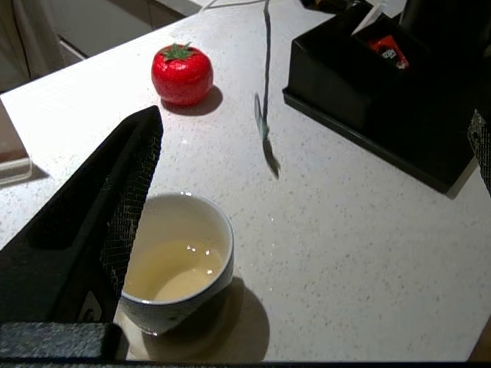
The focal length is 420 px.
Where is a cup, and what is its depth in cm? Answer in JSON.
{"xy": [179, 272], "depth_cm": 34.9}
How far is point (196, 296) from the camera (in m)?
0.273
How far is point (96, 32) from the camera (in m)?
1.153
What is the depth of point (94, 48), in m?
1.226
